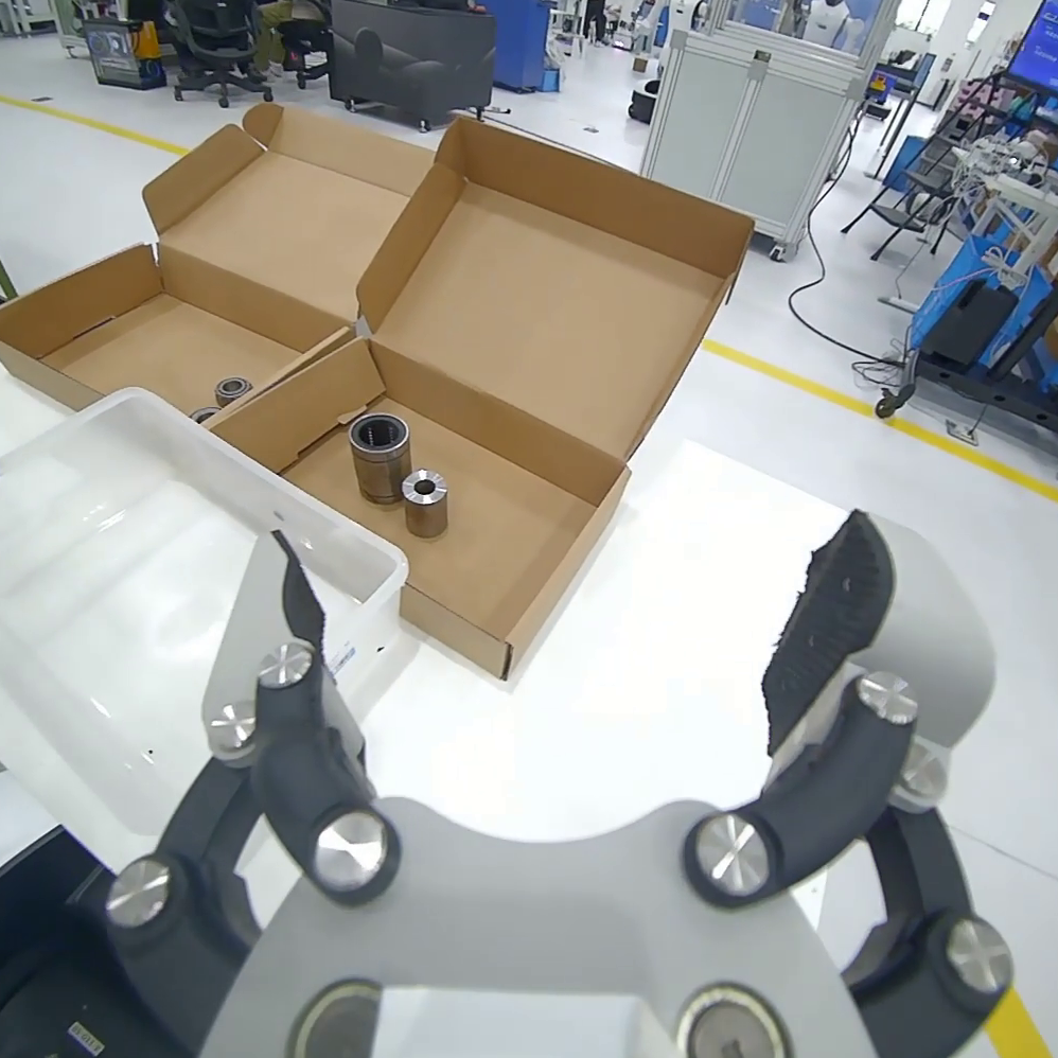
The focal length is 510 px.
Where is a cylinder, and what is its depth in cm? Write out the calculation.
Location: (382, 445)
Opposite edges: (378, 413), (382, 503)
Apparent size = √((382 − 378)² + (503 − 413)²) = 90 px
Actual size ≈ 8.1 cm
Distance = focal length × actual size ÷ apparent size = 510 × 8.1 ÷ 90 = 45.9 cm
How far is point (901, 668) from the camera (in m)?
0.08
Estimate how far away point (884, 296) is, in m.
2.36
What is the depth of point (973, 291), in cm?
156.2
